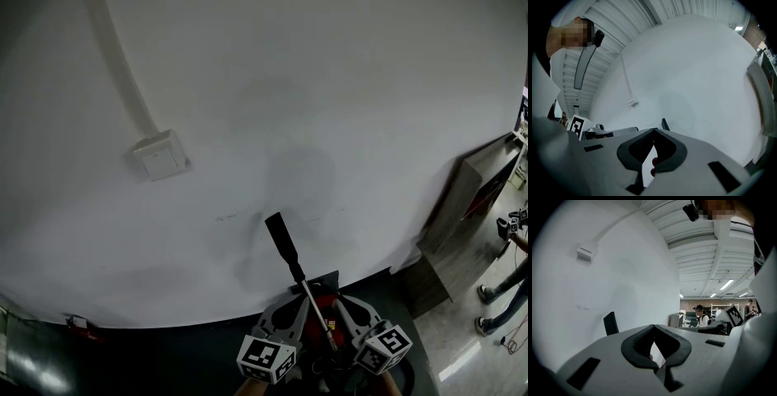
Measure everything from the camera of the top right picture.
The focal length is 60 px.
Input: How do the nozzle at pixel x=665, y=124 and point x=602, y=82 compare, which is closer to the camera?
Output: nozzle at pixel x=665, y=124
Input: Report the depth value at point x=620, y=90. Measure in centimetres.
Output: 67.3
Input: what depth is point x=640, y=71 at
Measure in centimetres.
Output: 56.6
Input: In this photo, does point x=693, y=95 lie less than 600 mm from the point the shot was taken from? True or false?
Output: true
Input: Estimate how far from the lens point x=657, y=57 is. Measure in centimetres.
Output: 50.6
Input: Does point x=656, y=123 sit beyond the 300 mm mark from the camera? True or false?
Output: true
